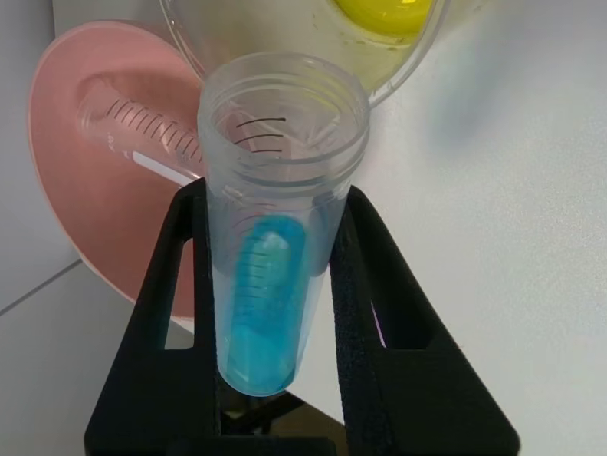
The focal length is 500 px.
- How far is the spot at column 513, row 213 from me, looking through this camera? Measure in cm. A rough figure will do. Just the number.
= 24
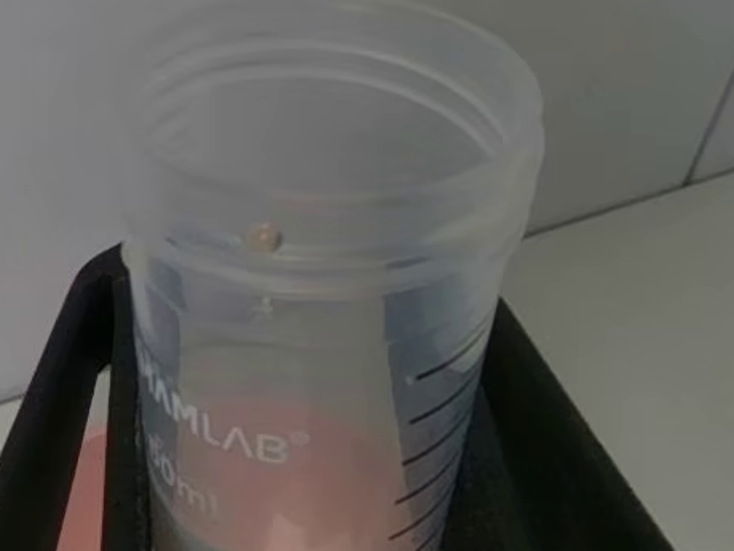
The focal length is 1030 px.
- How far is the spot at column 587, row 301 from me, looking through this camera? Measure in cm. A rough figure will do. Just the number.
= 38
